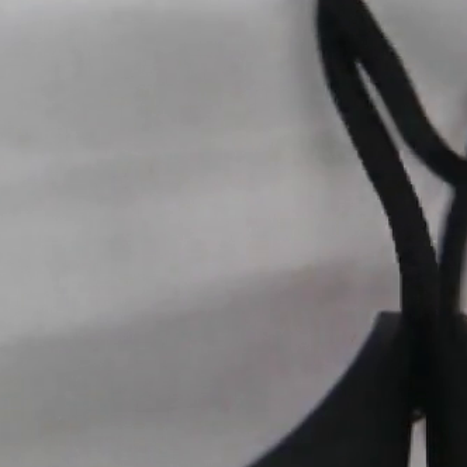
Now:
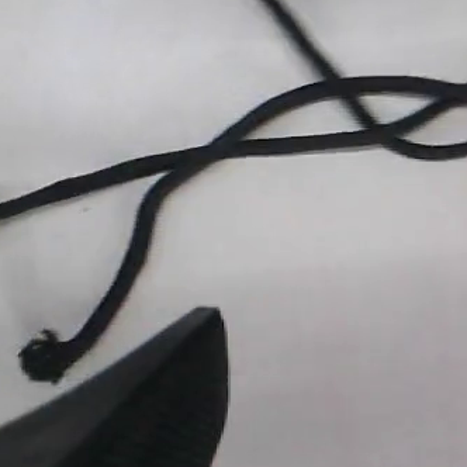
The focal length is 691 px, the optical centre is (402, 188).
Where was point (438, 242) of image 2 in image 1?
out of view
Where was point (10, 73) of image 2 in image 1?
out of view
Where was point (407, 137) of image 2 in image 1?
out of view
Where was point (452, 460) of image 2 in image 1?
out of view
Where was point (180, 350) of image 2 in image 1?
on the gripper
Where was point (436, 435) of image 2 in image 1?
out of view
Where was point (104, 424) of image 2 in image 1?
on the gripper
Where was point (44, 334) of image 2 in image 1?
out of view
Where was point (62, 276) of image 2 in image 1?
out of view
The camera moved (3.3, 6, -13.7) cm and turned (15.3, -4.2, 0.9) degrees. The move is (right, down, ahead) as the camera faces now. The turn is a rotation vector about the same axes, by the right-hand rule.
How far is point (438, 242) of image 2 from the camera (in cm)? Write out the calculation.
In image 1: out of view, so can't triangulate
Estimated depth ≈ 30.3 cm
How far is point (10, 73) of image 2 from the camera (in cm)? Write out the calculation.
In image 1: out of view, so can't triangulate
Estimated depth ≈ 26.1 cm
